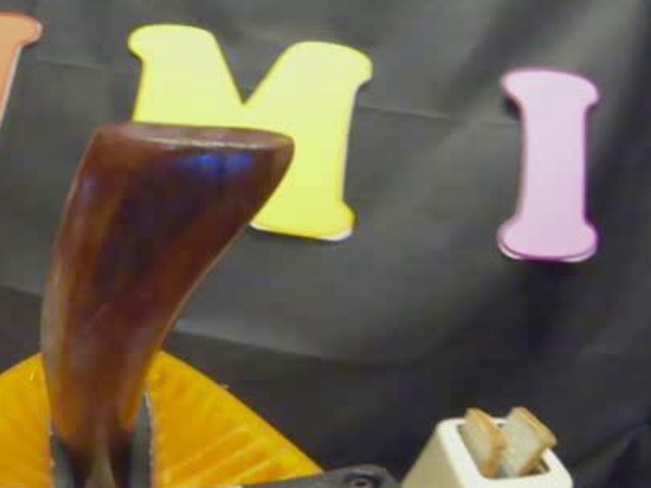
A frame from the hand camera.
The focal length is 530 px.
1. The spot at (86, 341) is how far from the spot at (428, 336)?
[A] 67.6 centimeters [B] 97.9 centimeters
A
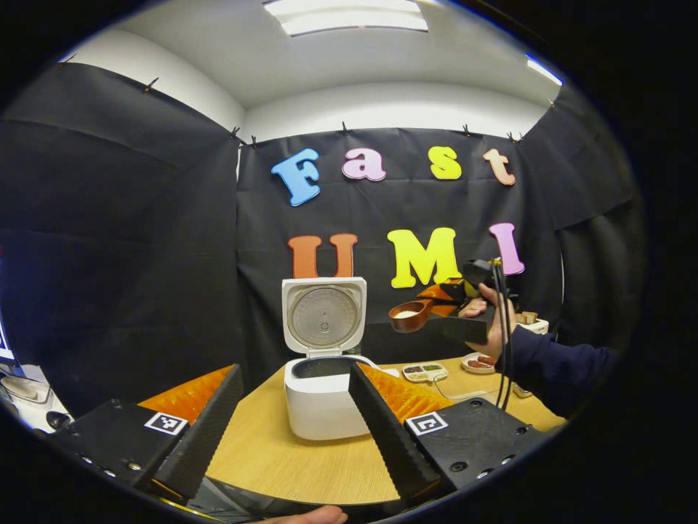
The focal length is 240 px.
2. The spot at (365, 266) is how far from the spot at (154, 373)?
[A] 46.0 centimeters [B] 99.4 centimeters
B
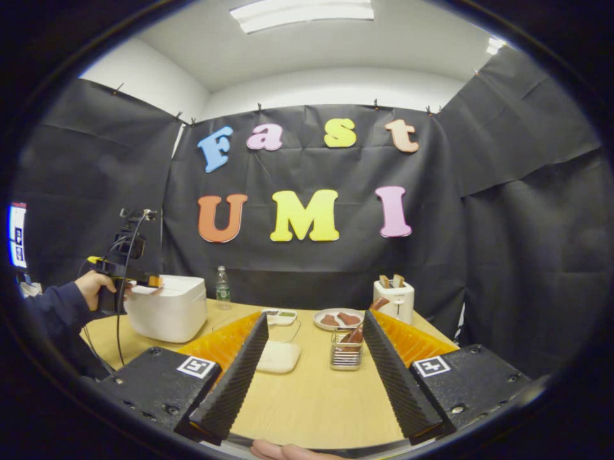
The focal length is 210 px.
3. The spot at (279, 106) is how far from the spot at (465, 220)?
[A] 355.5 centimeters [B] 232.8 centimeters [C] 152.4 centimeters
C
